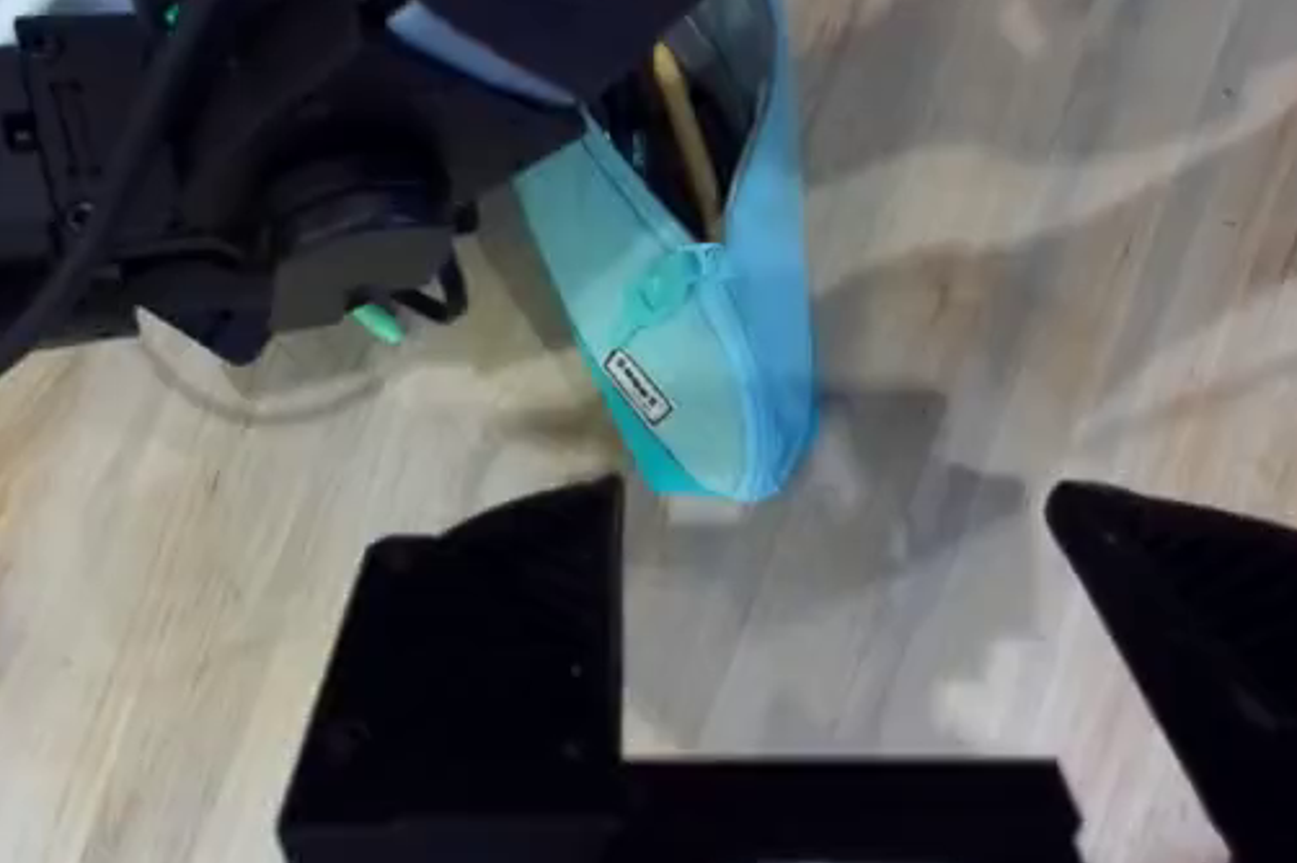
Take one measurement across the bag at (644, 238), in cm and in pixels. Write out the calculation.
Physical span ≈ 10.0 cm
Endpoints: (537, 247), (803, 226)
Span in pixels = √((803 − 537)² + (247 − 226)²) = 267 px
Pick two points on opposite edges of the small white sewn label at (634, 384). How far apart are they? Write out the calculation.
Physical span ≈ 3.2 cm
Endpoints: (611, 356), (663, 419)
Span in pixels = √((663 − 611)² + (419 − 356)²) = 82 px
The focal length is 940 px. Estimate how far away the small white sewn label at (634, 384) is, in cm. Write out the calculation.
Depth = focal length × physical span ÷ span in pixels = 940 × 3.2 ÷ 82 = 36.7 cm
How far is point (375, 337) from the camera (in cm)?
41.5
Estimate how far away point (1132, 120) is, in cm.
39.5
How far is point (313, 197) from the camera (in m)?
0.224
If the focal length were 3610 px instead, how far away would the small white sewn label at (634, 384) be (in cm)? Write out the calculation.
Depth = focal length × physical span ÷ span in pixels = 3610 × 3.2 ÷ 82 = 140.9 cm
